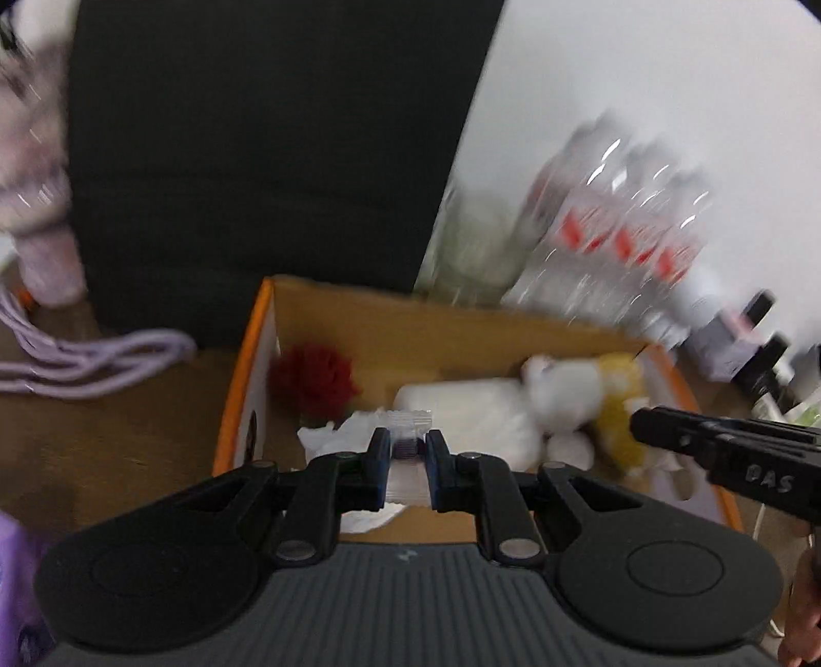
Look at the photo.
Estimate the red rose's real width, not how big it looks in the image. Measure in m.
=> around 0.054 meters
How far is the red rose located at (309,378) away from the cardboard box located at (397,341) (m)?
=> around 0.069 meters
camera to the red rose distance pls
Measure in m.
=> around 0.231 meters
